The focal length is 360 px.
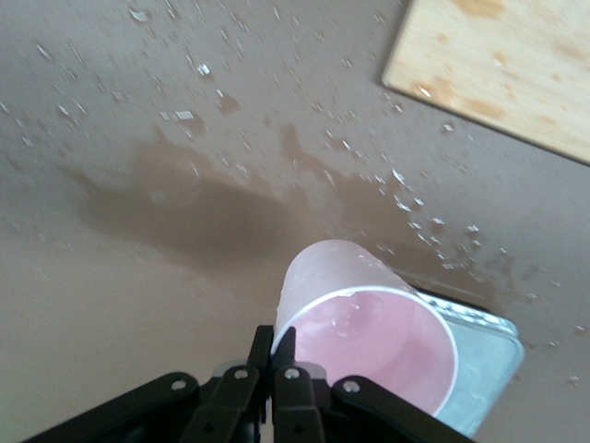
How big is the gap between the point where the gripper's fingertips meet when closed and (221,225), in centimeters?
16.1

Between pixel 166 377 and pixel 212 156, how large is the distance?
203mm

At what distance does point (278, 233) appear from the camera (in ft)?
1.006

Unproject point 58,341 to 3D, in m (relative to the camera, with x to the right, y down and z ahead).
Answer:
(-0.224, 0.108, 0.331)

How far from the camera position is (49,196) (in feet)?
0.950

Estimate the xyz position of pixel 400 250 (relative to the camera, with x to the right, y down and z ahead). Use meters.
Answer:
(0.091, 0.022, 0.315)

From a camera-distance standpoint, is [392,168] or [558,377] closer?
[392,168]

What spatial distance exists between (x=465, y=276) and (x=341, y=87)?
0.659 feet

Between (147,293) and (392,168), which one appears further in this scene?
(147,293)

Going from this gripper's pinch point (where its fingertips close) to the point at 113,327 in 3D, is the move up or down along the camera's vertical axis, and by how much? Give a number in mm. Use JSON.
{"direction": "down", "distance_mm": 32}

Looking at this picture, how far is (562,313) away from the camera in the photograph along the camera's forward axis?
342 millimetres

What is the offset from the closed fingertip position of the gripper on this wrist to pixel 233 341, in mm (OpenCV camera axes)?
(-51, 48, 174)

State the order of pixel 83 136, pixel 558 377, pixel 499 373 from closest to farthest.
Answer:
1. pixel 83 136
2. pixel 499 373
3. pixel 558 377

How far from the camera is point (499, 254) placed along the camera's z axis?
32.0 cm

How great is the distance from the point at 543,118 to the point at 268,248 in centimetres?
23.9

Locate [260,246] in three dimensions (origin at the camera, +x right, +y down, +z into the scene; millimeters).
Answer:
(-32, 18, 310)

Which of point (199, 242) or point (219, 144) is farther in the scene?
point (199, 242)

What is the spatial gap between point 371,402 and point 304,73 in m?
0.235

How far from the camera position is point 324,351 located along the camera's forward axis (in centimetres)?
20.4

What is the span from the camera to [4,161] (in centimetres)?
28.0

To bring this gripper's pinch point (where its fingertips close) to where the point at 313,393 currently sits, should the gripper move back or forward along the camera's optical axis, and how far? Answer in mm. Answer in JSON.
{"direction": "back", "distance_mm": 52}

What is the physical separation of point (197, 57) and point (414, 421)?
0.265 m

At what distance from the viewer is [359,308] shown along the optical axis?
222 millimetres

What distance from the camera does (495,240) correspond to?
0.315 meters

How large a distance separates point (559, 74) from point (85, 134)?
1.181ft

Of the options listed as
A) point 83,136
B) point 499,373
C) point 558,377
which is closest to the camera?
point 83,136

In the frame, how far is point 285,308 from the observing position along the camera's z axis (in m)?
0.151
